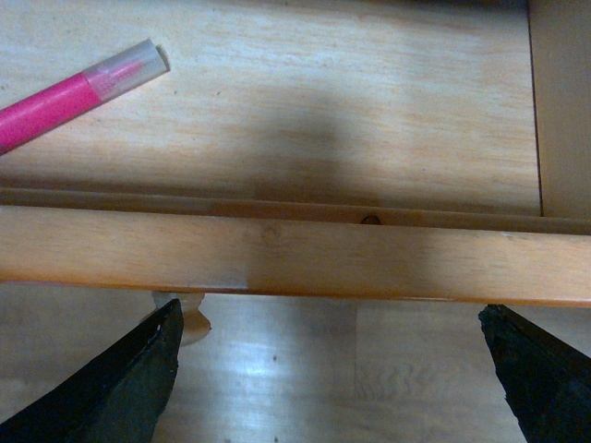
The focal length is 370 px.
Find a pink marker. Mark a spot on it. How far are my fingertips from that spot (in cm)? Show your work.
Where the fingertips would meet: pixel (324, 308), depth ≈ 10.0 cm
Pink marker: pixel (78, 91), depth ≈ 17.7 cm
Forward = object depth − fingertip depth = 17.7 − 10.0 = 7.7 cm
Right of the fingertips ≈ -11.3 cm
Down from the fingertips ≈ -8.8 cm
Total distance = √(forward² + right² + down²) = √(7.7² + (-11.3)² + (-8.8)²) = 16.3 cm
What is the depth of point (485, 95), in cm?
20.5
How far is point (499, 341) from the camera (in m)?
0.09
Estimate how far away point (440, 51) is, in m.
0.21
